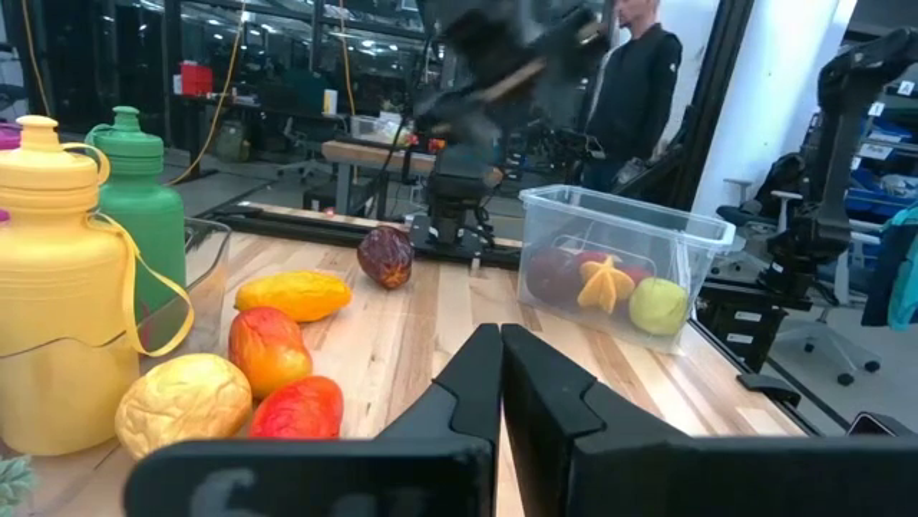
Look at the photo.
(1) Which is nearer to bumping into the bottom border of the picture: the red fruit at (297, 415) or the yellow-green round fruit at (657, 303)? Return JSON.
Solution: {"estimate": "the red fruit"}
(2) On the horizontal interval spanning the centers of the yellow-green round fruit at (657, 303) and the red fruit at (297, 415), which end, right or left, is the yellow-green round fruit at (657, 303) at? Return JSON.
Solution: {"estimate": "right"}
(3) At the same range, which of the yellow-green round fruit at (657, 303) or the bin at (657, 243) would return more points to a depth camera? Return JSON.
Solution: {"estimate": "the bin"}
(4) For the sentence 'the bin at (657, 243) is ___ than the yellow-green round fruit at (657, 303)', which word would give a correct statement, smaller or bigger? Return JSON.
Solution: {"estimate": "bigger"}
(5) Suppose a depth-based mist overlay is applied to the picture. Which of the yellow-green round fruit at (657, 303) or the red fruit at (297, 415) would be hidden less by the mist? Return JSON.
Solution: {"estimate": "the red fruit"}
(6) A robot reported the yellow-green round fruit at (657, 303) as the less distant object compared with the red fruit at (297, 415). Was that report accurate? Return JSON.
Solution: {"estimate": "no"}
